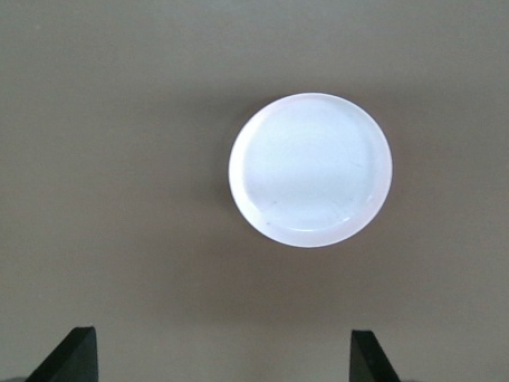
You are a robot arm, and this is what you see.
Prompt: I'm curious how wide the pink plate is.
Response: Approximately 18.8 cm.

